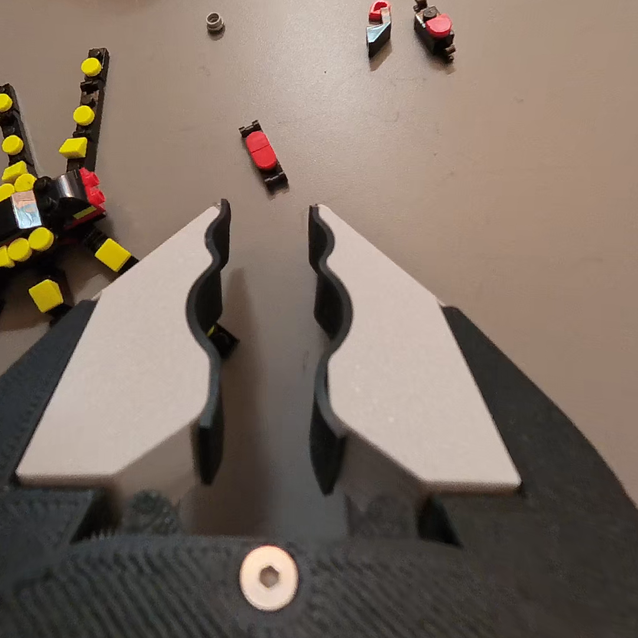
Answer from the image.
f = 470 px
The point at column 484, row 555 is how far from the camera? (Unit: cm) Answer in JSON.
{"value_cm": 6.3}
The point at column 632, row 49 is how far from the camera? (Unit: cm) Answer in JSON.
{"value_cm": 16.6}
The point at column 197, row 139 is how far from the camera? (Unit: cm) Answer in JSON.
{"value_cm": 17.4}
